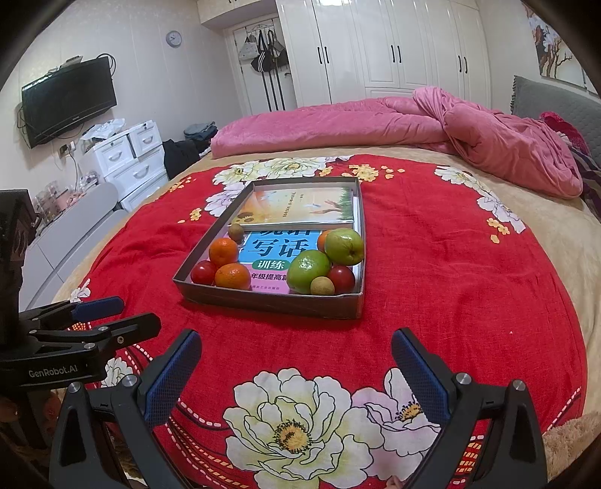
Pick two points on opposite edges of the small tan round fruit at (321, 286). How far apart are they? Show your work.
Actual span ≈ 2.3 cm
Endpoints: (310, 286), (334, 286)
Span in pixels = 334 − 310 = 24 px
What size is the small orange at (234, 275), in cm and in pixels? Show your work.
Actual span ≈ 4.0 cm
Endpoints: (215, 273), (250, 277)
Span in pixels = √((250 − 215)² + (277 − 273)²) = 35 px
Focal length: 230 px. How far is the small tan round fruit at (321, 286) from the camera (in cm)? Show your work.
Depth = focal length × actual span / span in pixels = 230 × 2.3 / 24 = 22.0 cm
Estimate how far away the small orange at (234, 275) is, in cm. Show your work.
Depth = focal length × actual span / span in pixels = 230 × 4.0 / 35 = 26.3 cm
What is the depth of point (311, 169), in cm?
52.5
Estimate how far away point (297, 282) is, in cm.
23.3
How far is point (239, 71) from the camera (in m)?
2.438
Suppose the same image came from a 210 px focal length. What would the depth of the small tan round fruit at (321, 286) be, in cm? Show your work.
Depth = focal length × actual span / span in pixels = 210 × 2.3 / 24 = 20.1 cm
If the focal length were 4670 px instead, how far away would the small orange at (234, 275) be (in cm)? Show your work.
Depth = focal length × actual span / span in pixels = 4670 × 4.0 / 35 = 533.7 cm
